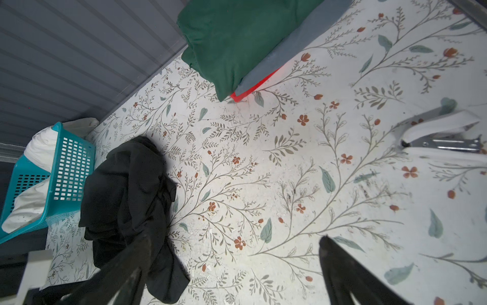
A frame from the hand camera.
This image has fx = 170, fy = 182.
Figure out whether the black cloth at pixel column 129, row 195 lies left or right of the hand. Hmm, left.
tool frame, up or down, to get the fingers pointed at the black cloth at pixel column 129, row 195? You'd move down.
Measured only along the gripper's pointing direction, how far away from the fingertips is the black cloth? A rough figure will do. Roughly 8 in.
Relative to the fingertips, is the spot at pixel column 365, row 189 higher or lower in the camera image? In the camera image, the spot at pixel column 365, row 189 appears higher than the fingertips.
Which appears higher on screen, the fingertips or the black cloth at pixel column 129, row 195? The black cloth at pixel column 129, row 195 is higher in the image.
